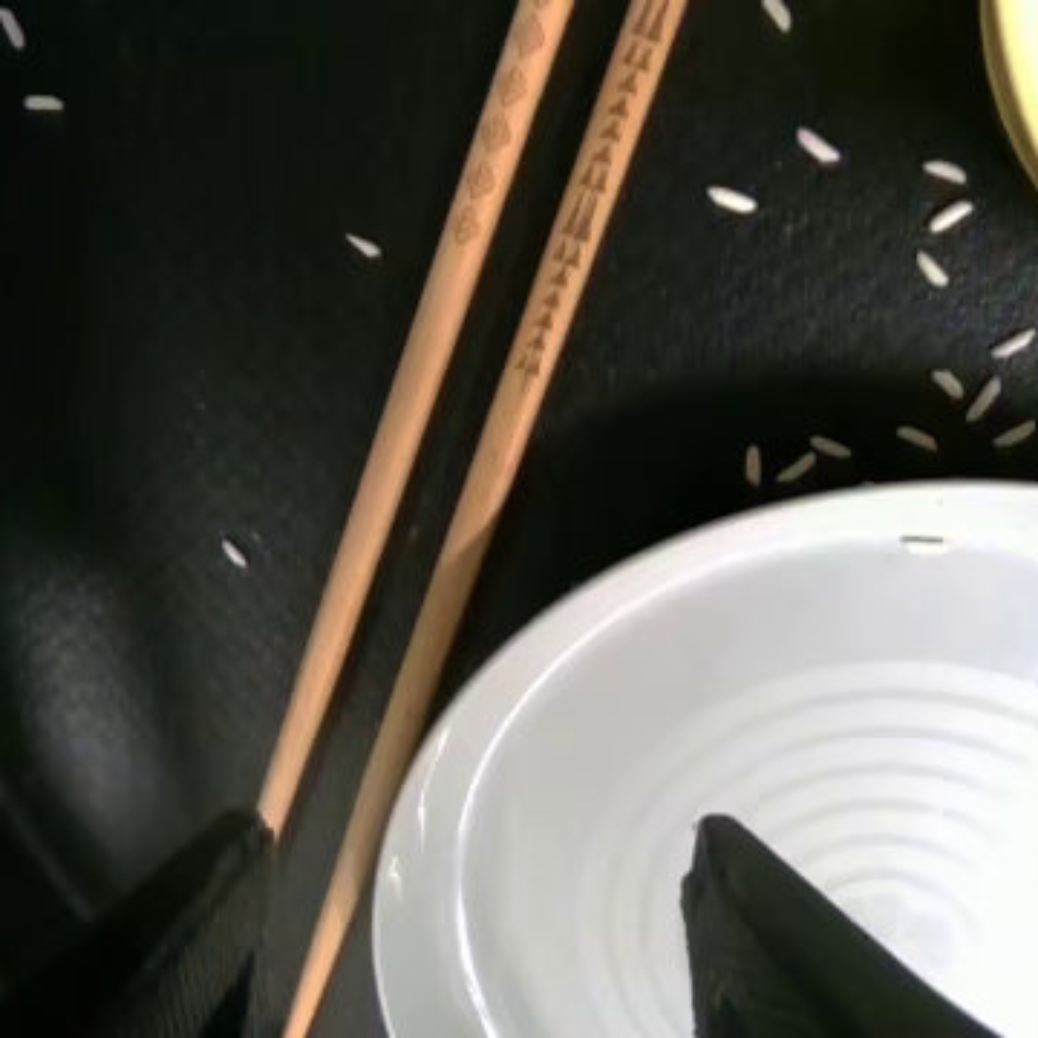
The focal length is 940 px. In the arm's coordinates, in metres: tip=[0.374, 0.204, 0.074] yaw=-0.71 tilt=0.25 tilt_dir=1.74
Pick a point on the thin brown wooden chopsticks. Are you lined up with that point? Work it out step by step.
Thin brown wooden chopsticks: pixel (390, 477)
Spot straight below the gripper: (548, 633)
Gap right in the image ≈ -0.030 m
Gap up in the image ≈ 0.022 m
Image right, in the arm's axes = (cos(yaw), sin(yaw)) = (cos(-0.71), sin(-0.71)) = (0.758, -0.652)
Image up, in the arm's axes = (-sin(yaw), cos(yaw)) = (0.652, 0.758)
Move = gap right × image right + gap up × image up = -0.030 × (0.758, -0.652) + 0.022 × (0.652, 0.758) = (-0.008, 0.036) m
New position = tip + move = (0.374, 0.204) + (-0.008, 0.036) = (0.366, 0.240) m
Length of the move = √((-0.008)² + 0.036²) = 0.037 m
Lined up (within 0.02 m)? 0.037 ≥ 0.02, so no
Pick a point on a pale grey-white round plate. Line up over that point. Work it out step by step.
Pale grey-white round plate: pixel (915, 779)
Spot straight below the gripper: (548, 633)
Gap right in the image ≈ 0.063 m
Gap up in the image ≈ -0.027 m
Image right, in the arm's axes = (cos(yaw), sin(yaw)) = (cos(-0.71), sin(-0.71)) = (0.758, -0.652)
Image up, in the arm's axes = (-sin(yaw), cos(yaw)) = (0.652, 0.758)
Move = gap right × image right + gap up × image up = 0.063 × (0.758, -0.652) + (-0.027) × (0.652, 0.758) = (0.030, -0.062) m
New position = tip + move = (0.374, 0.204) + (0.030, -0.062) = (0.404, 0.142) m
Length of the move = √(0.030² + (-0.062)²) = 0.069 m
Already lined up (within 0.02 m)? 0.069 ≥ 0.02, so no
